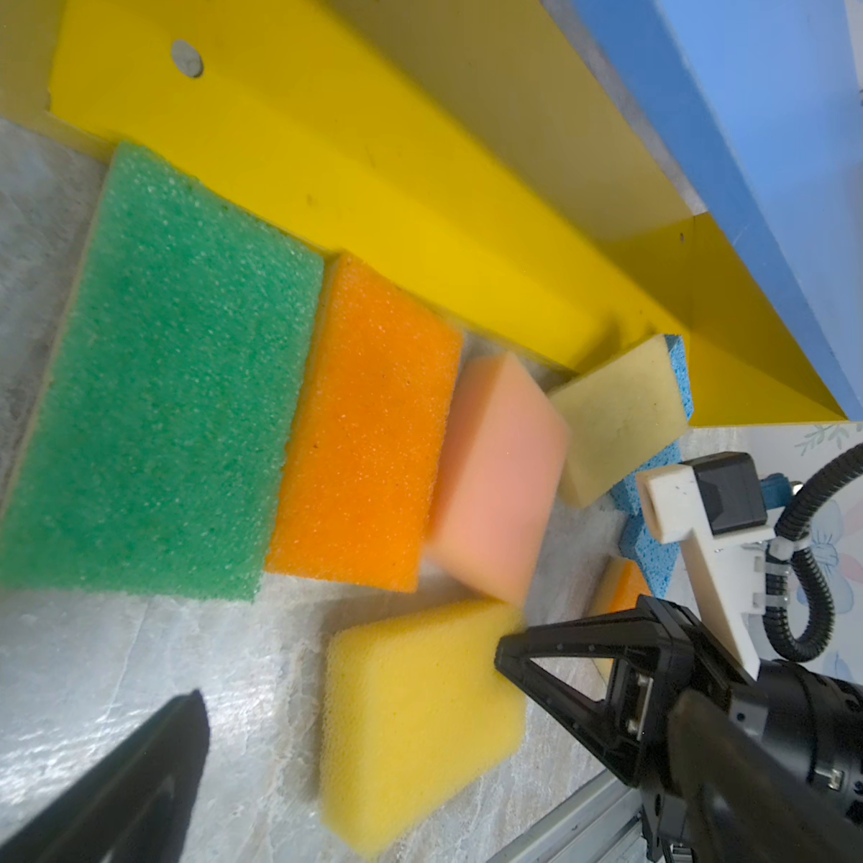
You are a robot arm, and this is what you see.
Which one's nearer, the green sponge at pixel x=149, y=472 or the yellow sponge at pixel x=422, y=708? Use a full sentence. The nearer to the camera, of the green sponge at pixel x=149, y=472 and the yellow sponge at pixel x=422, y=708, is the green sponge.
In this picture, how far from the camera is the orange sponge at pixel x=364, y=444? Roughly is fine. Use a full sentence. By my estimate, the orange sponge at pixel x=364, y=444 is 19 cm from the camera.
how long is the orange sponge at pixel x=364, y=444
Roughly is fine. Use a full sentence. The length of the orange sponge at pixel x=364, y=444 is about 11 cm.
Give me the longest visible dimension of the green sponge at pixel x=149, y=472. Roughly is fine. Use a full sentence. The longest visible dimension of the green sponge at pixel x=149, y=472 is 11 cm.
